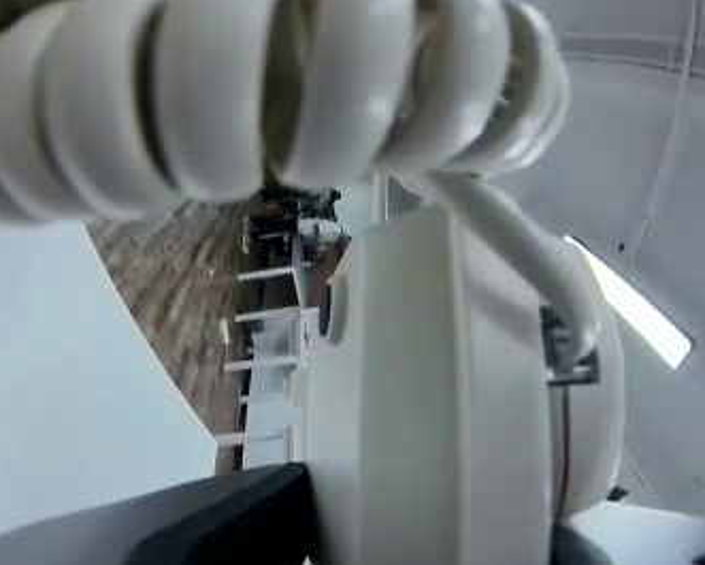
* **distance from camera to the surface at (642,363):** 191 centimeters
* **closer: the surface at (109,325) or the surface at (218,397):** the surface at (109,325)
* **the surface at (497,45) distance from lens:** 8 centimeters
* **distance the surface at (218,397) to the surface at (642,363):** 348 centimeters
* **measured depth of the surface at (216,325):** 279 centimeters
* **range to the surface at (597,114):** 223 centimeters
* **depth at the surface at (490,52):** 8 centimeters
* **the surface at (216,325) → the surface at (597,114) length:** 385 centimeters
